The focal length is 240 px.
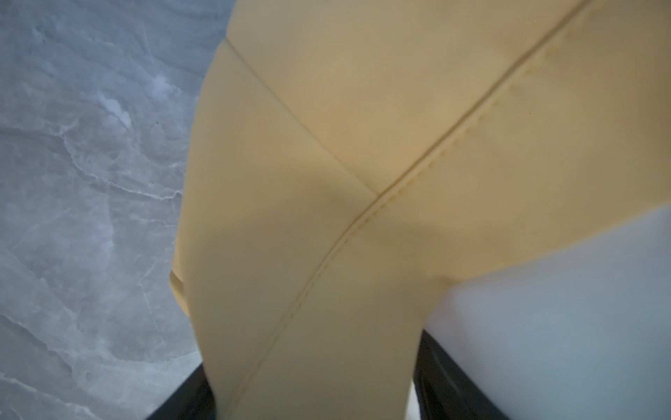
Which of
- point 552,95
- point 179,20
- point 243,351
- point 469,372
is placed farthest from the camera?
point 179,20

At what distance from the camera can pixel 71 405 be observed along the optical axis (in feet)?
0.518

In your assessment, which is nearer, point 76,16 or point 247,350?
point 247,350

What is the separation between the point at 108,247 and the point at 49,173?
0.055m

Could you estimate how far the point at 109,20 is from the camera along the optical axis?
13.8cm

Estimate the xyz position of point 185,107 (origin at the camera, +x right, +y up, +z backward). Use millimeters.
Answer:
(-85, 53, -140)

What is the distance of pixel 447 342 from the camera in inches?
4.02

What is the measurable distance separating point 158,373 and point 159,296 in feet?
0.162

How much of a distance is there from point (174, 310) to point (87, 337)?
6.2cm

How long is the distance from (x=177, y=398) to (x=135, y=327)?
0.126 meters

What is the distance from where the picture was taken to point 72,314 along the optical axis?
15.3 centimetres

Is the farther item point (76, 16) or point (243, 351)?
point (76, 16)

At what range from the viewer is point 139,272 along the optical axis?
0.149m

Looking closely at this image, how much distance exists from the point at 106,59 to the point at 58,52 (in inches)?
1.17

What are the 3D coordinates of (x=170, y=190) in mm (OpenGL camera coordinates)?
(-96, 7, -144)

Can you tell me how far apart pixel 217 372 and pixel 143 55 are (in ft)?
0.539

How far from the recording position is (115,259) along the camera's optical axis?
14.9 centimetres

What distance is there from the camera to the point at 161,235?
147 mm

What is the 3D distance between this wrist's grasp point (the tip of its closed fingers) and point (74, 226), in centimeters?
17.1

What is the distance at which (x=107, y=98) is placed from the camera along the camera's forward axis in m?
0.141

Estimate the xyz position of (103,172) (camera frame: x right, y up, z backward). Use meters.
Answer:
(-0.138, 0.018, -0.145)

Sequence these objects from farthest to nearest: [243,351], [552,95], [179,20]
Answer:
[179,20] → [243,351] → [552,95]

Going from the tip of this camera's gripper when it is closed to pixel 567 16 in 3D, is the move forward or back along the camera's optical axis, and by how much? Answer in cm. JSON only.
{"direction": "back", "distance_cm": 5.0}

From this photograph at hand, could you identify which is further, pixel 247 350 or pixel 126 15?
pixel 126 15

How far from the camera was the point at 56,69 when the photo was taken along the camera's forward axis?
0.463ft

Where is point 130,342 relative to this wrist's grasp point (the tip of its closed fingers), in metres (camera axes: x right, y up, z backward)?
(-0.127, -0.034, -0.059)

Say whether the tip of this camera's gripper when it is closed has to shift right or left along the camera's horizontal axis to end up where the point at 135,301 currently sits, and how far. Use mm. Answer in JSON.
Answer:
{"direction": "left", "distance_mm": 122}
